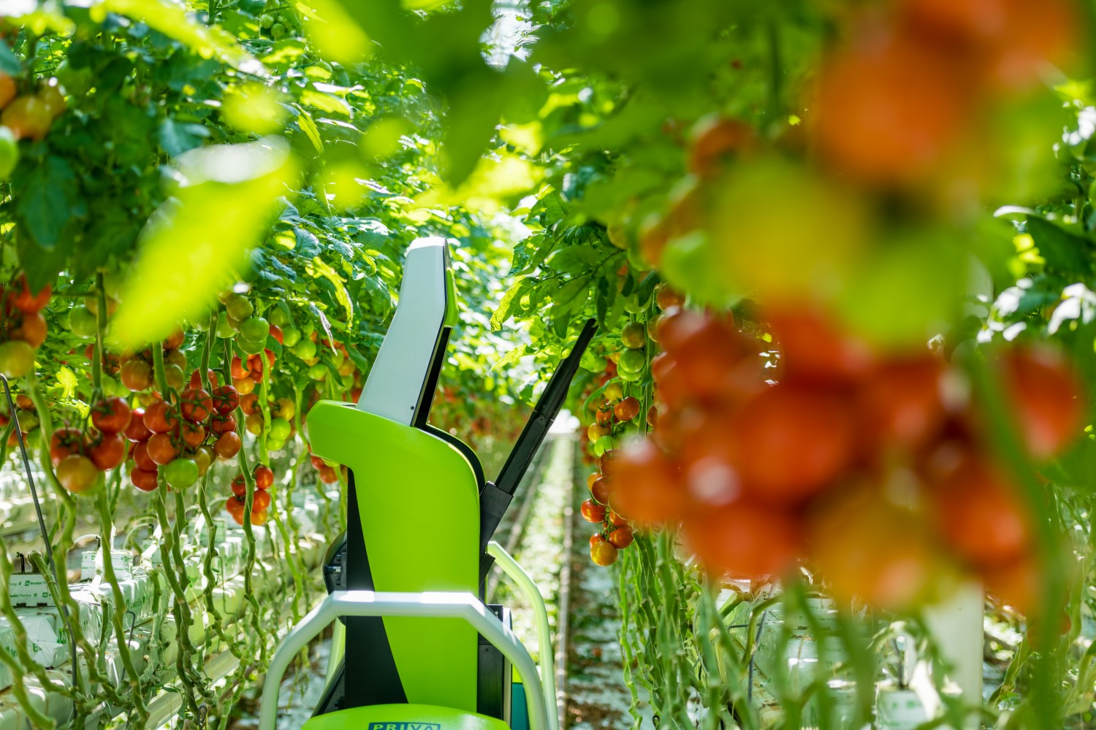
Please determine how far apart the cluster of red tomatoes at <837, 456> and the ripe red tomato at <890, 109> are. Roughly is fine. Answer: 13 centimetres
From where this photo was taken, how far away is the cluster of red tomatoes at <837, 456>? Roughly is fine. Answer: 43 centimetres
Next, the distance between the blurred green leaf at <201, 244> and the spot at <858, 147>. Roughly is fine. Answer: 24 centimetres
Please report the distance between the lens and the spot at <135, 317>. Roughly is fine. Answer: 44 centimetres
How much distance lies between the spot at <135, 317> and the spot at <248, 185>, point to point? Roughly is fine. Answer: 7 centimetres
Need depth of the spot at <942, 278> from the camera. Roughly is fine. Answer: 40 centimetres
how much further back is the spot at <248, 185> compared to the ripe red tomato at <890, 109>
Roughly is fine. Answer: 6 centimetres
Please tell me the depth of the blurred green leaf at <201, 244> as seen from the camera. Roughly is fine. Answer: 44 centimetres
